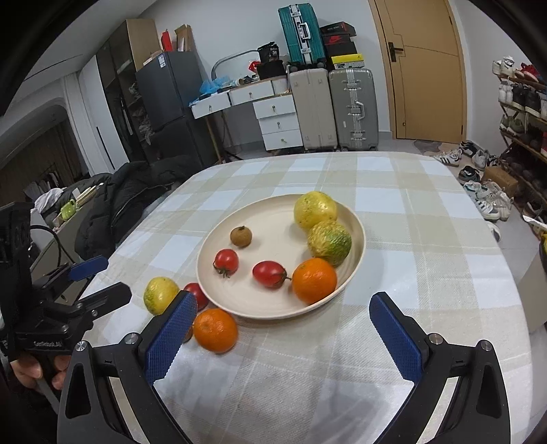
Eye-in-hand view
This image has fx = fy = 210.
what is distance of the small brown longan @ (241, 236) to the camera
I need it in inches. Its depth is about 10.6 inches.
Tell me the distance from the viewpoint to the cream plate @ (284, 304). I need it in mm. I'd say 201 millimeters.
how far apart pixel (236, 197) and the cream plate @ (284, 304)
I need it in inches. Around 10.8 inches, point to point.
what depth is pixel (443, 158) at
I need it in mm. It's roughly 1250 millimeters from the lens.
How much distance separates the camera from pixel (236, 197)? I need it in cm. Roughly 41.3 centimeters.
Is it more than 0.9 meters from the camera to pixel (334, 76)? Yes
